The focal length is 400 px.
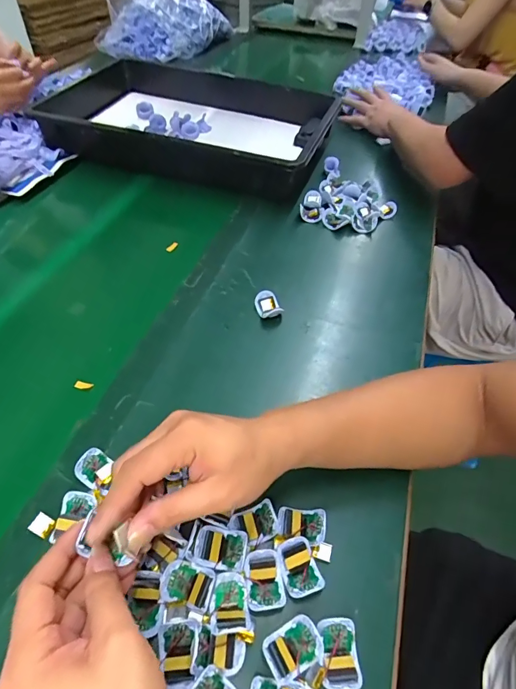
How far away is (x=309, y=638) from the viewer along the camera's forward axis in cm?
29.7

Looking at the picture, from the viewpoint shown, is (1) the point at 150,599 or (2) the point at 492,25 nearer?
(1) the point at 150,599

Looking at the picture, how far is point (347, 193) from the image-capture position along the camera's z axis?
0.715 meters

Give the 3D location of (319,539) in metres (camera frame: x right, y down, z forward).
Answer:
(0.053, 0.168, 0.341)

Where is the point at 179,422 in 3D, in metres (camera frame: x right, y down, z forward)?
(-0.055, 0.055, 0.279)

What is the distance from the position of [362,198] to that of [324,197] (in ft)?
0.220

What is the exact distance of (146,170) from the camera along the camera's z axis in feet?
2.465

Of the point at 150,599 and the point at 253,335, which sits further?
the point at 253,335

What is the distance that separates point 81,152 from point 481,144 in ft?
2.366

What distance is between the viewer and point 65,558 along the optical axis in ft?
0.839

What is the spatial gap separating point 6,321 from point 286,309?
0.549 metres

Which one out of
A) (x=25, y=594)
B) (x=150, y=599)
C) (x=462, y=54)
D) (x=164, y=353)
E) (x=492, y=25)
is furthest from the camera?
(x=462, y=54)

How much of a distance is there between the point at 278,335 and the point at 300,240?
21.4 centimetres

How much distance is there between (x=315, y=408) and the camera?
0.350m

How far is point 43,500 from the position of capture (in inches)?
13.84

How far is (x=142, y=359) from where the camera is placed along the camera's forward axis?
48.7 centimetres

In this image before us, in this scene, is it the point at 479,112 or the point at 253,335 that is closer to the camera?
the point at 253,335

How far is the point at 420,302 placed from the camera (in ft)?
1.835

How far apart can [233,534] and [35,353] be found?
62.3cm

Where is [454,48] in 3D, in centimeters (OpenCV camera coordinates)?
(61.2, -92.1, 123.4)

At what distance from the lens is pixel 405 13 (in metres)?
1.352

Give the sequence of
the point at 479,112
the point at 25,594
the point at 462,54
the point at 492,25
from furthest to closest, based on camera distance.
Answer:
the point at 462,54 > the point at 492,25 > the point at 479,112 > the point at 25,594

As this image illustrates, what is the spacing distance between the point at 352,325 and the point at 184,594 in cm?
35.7
